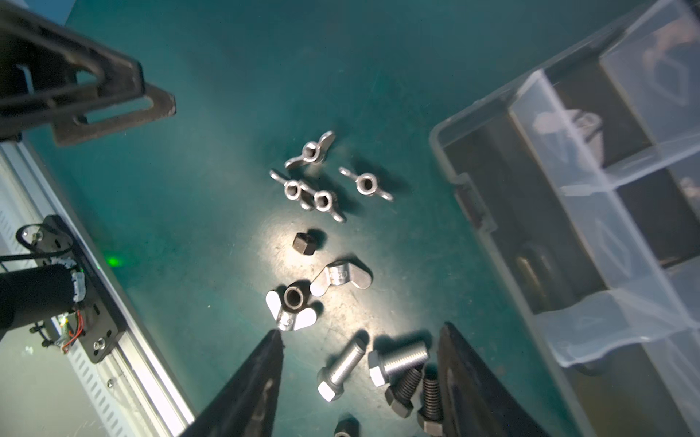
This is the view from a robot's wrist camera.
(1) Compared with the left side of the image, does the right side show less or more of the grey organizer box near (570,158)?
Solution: more
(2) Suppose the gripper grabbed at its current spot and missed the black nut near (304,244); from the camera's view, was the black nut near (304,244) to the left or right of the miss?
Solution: left
